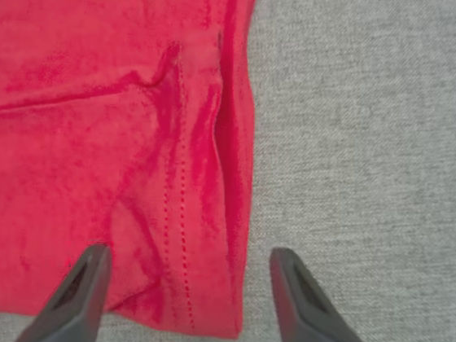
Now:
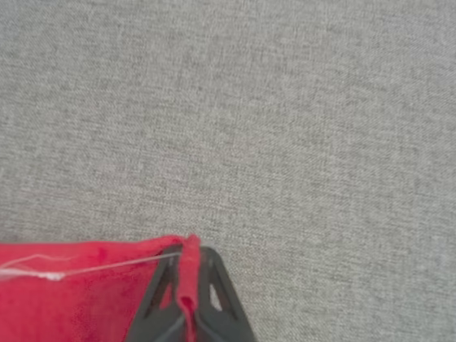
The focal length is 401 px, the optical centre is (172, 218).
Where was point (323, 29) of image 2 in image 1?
out of view
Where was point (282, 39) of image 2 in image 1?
out of view
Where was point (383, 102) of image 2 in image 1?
out of view
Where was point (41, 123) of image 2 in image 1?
out of view
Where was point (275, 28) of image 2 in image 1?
out of view
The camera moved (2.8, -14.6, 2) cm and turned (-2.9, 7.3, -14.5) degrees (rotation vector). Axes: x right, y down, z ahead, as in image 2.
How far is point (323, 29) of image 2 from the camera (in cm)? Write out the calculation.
In image 1: out of view, so can't triangulate
Depth ≈ 15.3 cm
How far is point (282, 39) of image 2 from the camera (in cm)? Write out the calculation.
In image 1: out of view, so can't triangulate
Depth ≈ 15.1 cm
